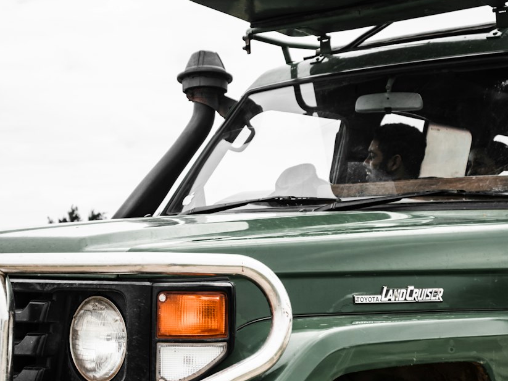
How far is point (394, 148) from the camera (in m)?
3.559
